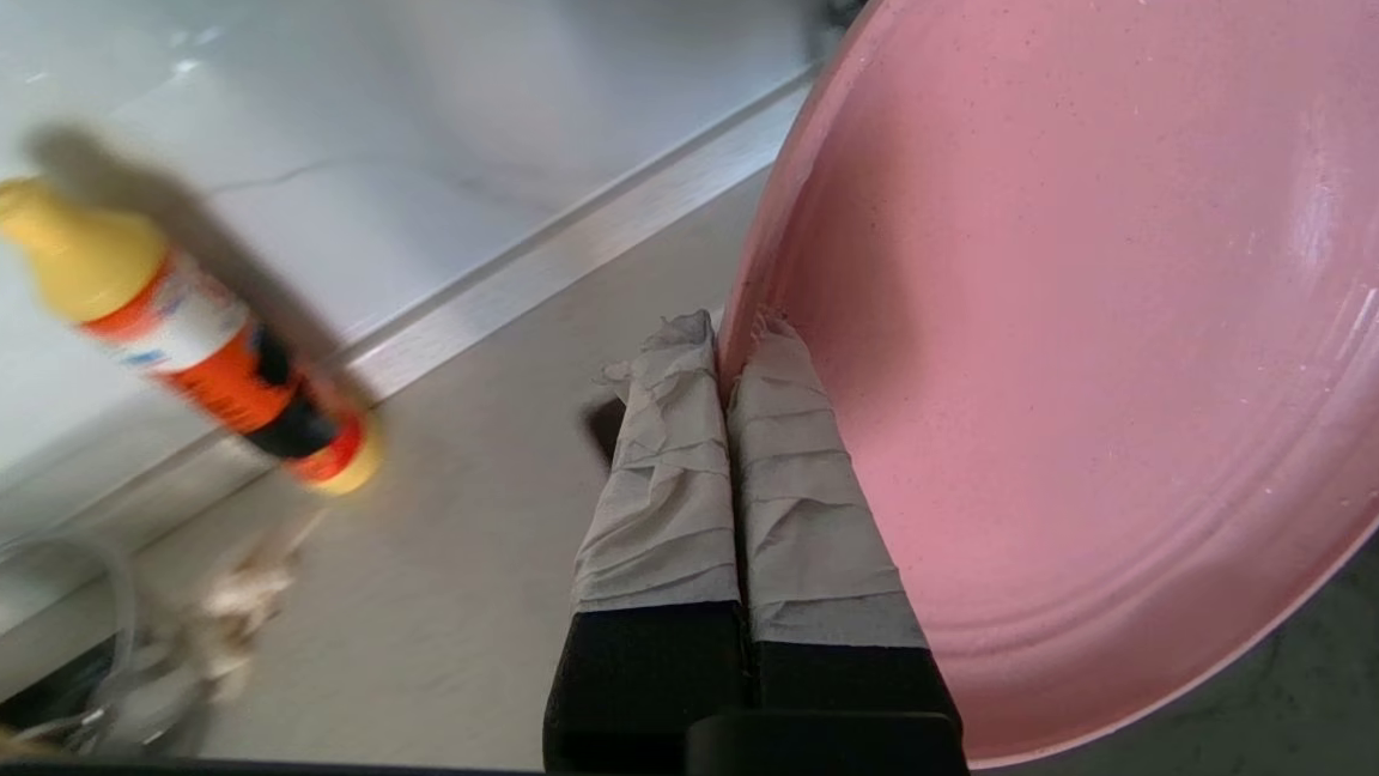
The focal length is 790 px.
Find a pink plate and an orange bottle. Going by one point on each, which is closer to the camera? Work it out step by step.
Pink plate: pixel (1074, 256), depth ≈ 15.9 cm
Orange bottle: pixel (116, 280), depth ≈ 34.4 cm
Compare the depths: 15.9 < 34.4
Closer to the camera: pink plate
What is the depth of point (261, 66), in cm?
37.6
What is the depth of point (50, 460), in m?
0.47
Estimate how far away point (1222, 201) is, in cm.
16.4
